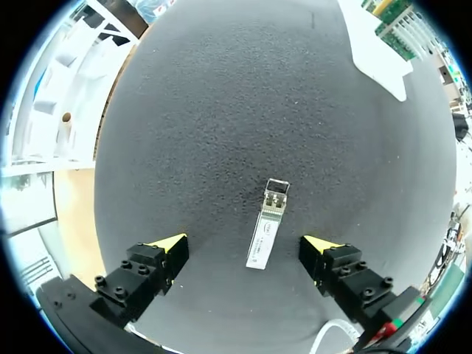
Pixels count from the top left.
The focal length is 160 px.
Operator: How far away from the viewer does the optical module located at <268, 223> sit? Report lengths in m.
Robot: 0.097 m
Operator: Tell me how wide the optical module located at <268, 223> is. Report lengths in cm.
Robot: 1.5 cm
